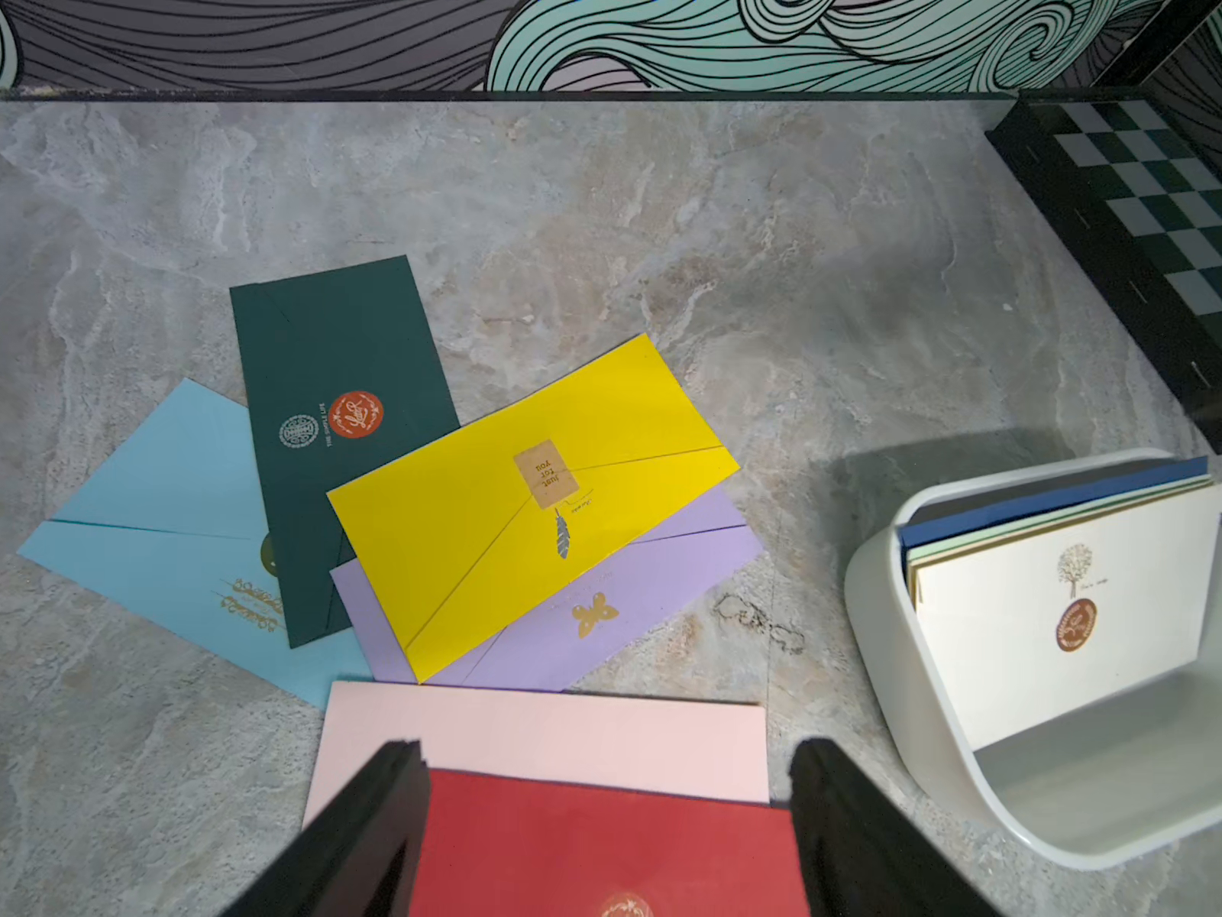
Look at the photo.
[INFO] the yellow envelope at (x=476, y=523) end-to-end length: 21.8 cm
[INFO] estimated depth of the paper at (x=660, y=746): 26.3 cm
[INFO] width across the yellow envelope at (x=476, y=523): 10.7 cm
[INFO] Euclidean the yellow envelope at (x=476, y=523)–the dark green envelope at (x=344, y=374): 12.2 cm
